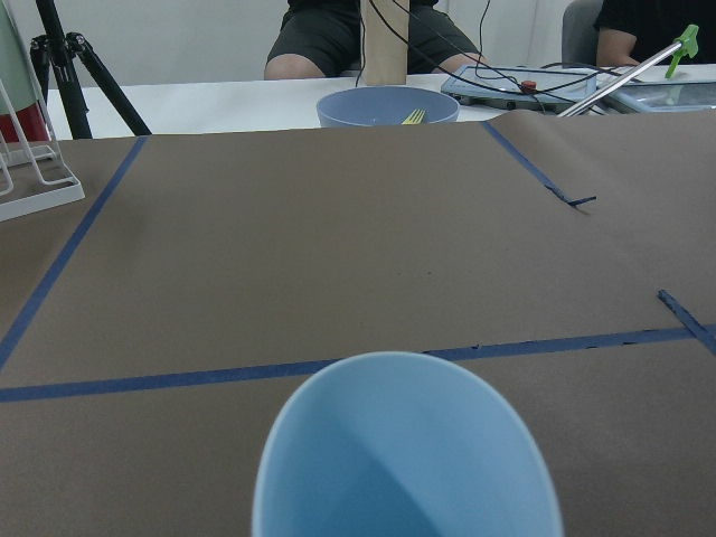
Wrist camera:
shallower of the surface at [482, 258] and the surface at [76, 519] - the surface at [76, 519]
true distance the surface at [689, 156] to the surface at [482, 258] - 32.0 cm
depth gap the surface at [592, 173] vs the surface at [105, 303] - 16.7 cm
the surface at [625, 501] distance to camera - 21.7 cm
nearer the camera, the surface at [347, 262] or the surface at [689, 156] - the surface at [347, 262]
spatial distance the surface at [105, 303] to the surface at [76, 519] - 15.3 cm
